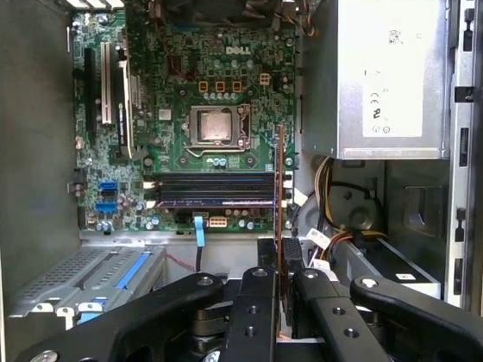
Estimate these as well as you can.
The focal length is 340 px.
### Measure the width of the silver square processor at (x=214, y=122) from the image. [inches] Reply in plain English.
The span of the silver square processor at (x=214, y=122) from edge to edge is 1.3 inches.

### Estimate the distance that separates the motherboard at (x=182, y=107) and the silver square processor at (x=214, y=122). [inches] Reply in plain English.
The distance separating the motherboard at (x=182, y=107) and the silver square processor at (x=214, y=122) is roughly 1.6 inches.

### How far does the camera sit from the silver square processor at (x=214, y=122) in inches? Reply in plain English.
Relative to the camera, the silver square processor at (x=214, y=122) sits at a depth of 14.8 inches.

